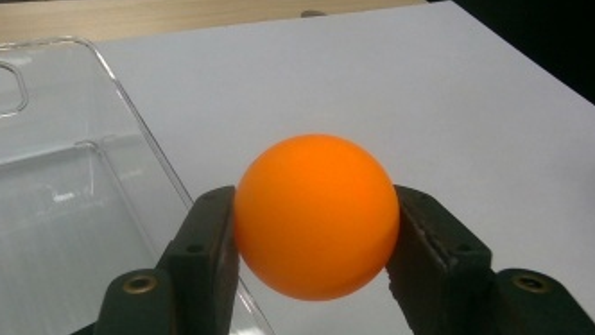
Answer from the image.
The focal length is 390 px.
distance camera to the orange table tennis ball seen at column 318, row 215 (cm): 7
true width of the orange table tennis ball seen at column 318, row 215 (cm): 3
